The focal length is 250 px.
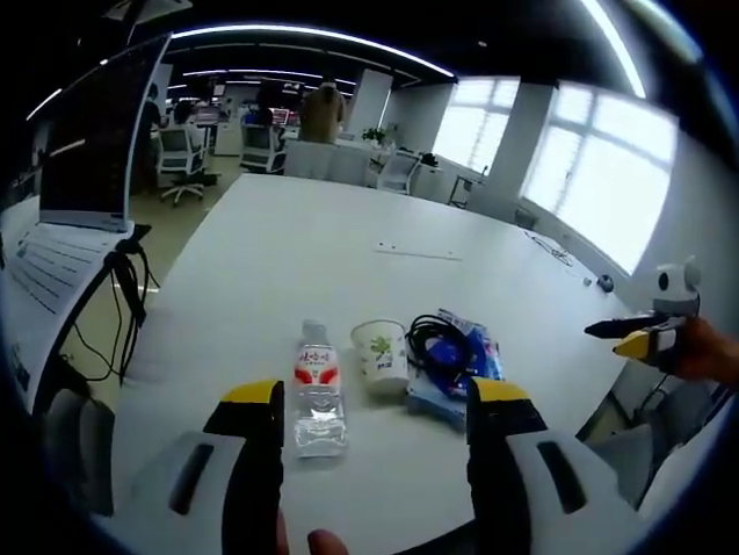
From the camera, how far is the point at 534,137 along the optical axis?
215.7 cm

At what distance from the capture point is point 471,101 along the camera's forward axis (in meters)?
3.181

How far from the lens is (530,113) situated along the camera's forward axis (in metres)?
2.108

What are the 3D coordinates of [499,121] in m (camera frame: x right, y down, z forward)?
(1.922, -2.330, 2.726)

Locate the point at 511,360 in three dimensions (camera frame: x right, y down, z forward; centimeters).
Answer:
(26.6, 15.8, 38.8)

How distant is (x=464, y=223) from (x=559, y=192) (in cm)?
206.5

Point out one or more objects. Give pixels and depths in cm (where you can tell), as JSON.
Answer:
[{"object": "clear water bottle", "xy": [316, 388]}, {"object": "paper cup", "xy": [382, 350], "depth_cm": 27.8}]

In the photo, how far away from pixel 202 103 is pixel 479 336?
12.723ft

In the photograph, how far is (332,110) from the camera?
2240 millimetres

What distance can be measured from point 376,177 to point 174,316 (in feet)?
8.403

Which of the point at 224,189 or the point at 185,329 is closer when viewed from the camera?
the point at 185,329

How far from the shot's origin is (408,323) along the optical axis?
16.28 inches

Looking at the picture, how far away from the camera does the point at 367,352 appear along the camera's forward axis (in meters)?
0.281

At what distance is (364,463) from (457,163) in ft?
14.233

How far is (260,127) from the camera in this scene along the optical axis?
2.097m

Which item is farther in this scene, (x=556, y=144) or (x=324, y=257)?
(x=556, y=144)

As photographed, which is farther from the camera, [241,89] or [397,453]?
[241,89]

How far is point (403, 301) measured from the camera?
0.462 meters
